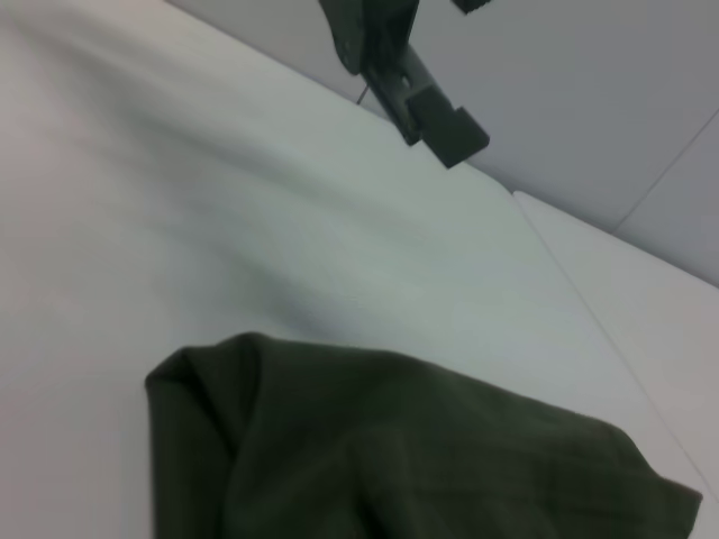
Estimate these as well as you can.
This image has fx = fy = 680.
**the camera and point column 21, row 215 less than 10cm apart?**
No.

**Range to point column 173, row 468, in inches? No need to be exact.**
9in.

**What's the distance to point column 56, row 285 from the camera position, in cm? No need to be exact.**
29cm.

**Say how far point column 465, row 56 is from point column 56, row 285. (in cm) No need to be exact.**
57cm.

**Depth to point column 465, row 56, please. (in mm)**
755mm.

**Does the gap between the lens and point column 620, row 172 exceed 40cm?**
Yes.

